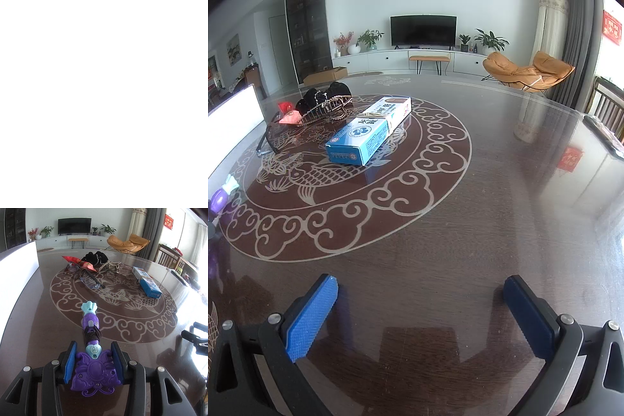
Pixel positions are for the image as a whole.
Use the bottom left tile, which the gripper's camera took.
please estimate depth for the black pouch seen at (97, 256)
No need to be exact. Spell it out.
Twenty-five centimetres
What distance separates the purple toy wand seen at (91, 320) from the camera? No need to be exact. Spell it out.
Eleven centimetres
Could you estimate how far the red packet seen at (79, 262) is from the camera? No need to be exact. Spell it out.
Twenty-three centimetres
